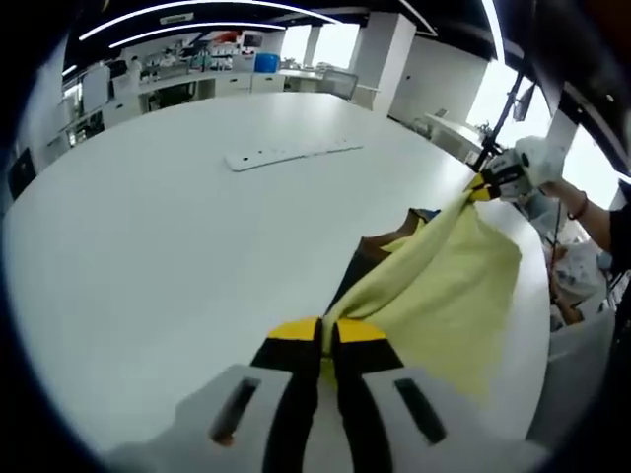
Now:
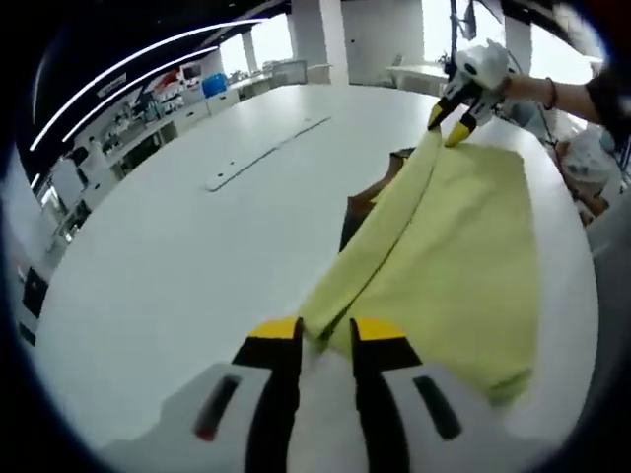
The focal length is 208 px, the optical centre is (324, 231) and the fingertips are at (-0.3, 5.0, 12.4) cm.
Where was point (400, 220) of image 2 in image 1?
[409, 275]
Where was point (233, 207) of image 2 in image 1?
[249, 198]
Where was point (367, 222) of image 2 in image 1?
[382, 266]
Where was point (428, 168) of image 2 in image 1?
[446, 234]
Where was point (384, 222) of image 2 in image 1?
[397, 272]
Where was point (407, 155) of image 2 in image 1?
[426, 216]
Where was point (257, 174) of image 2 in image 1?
[282, 173]
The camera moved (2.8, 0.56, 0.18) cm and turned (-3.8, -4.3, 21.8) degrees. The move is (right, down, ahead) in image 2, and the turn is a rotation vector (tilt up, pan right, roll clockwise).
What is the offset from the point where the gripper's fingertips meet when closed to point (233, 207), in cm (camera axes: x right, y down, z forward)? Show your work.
Match in image 1: (249, 198)
Lens distortion: too large to triangulate
Depth ≈ 24.0 cm
Right of the camera ≈ -11.3 cm
Down from the camera ≈ -3.0 cm
Offset = (right, down, depth) - fingertips = (-11.3, -3.0, 24.0) - (-0.3, 5.0, 12.4) = (-11.0, -8.0, 11.6) cm
Would the fingertips close on that exact spot? no
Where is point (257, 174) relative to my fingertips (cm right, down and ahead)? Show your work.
Match in image 1: (282, 173)
Lens distortion: too large to triangulate
Depth ≈ 28.3 cm
Right of the camera ≈ -9.6 cm
Down from the camera ≈ -8.2 cm
Offset = (right, down, depth) - fingertips = (-9.6, -8.2, 28.3) - (-0.3, 5.0, 12.4) = (-9.3, -13.2, 15.9) cm
Would the fingertips close on that exact spot? no
